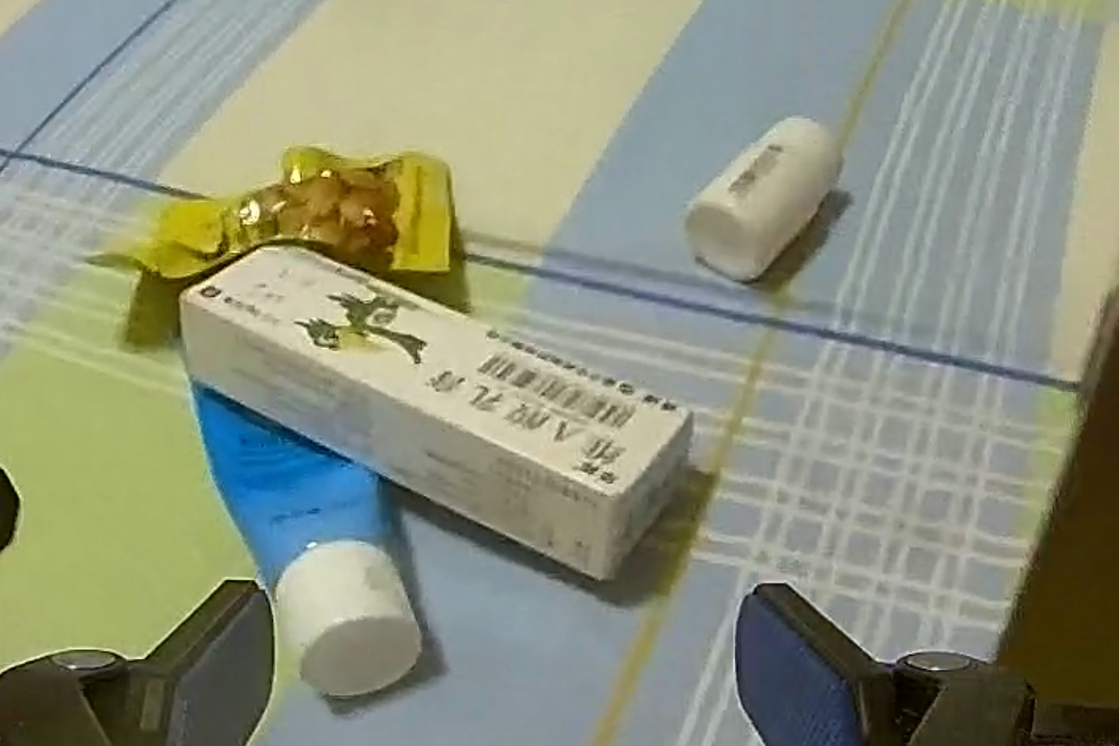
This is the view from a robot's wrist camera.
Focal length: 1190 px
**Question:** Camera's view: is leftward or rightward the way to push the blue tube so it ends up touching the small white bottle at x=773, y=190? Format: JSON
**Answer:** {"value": "rightward"}

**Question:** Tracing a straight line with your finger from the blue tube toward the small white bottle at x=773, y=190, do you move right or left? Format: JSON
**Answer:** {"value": "right"}

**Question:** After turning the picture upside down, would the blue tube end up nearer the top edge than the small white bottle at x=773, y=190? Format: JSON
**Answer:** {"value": "yes"}

